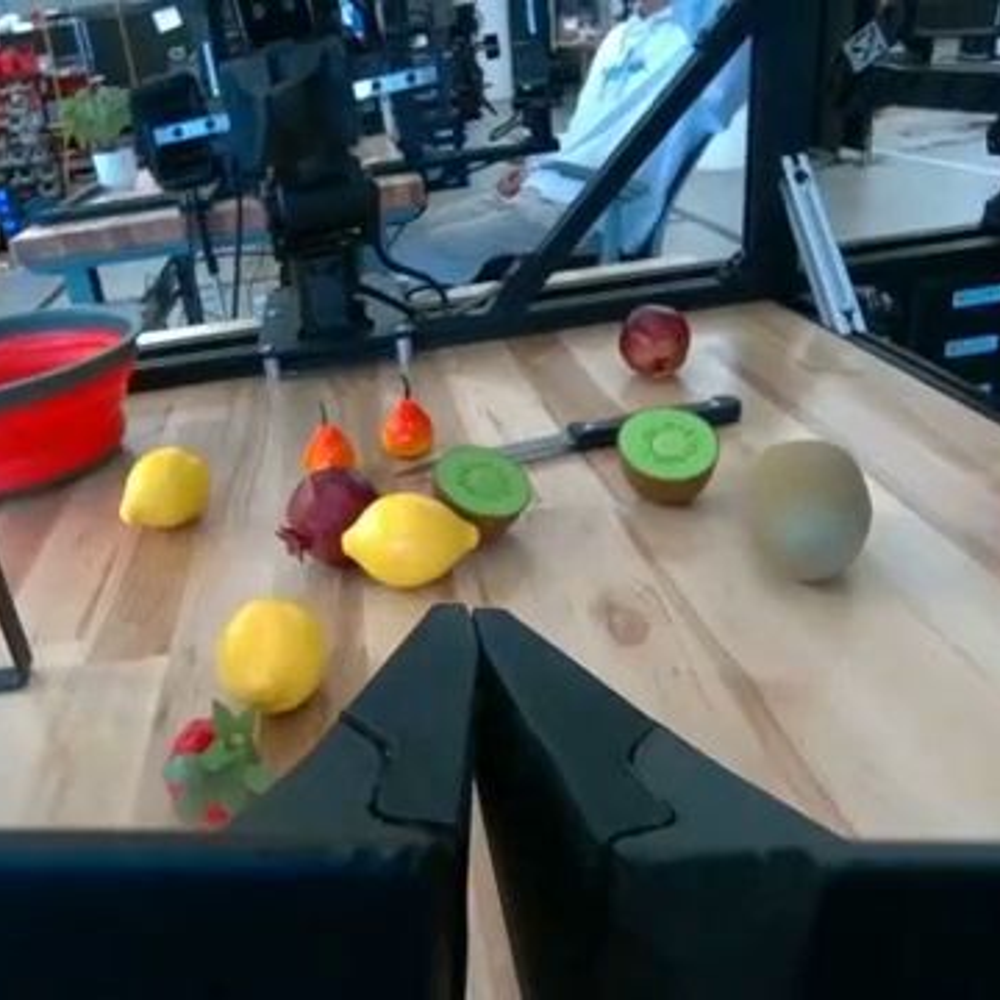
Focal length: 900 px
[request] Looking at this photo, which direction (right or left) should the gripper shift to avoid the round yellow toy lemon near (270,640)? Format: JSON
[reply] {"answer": "right"}
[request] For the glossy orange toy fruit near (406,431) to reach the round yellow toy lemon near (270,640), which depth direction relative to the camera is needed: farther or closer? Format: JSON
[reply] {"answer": "closer"}
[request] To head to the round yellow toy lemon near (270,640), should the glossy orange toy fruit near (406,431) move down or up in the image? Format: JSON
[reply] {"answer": "down"}
